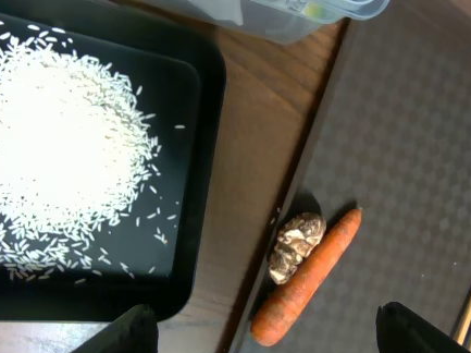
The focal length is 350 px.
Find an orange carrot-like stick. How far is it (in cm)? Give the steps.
Location: (279, 314)
Edges: (257, 340), (361, 210)
Size in pixels = √((361 − 257)² + (340 − 210)²) = 166 px
Real size ≈ 13.4 cm
Depth = focal length × real size / size in pixels = 350 × 13.4 / 166 = 28.3 cm
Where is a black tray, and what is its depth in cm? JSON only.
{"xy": [170, 60], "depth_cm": 24.8}
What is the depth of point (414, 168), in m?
0.330
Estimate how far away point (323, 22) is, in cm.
24.2
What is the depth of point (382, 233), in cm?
32.5
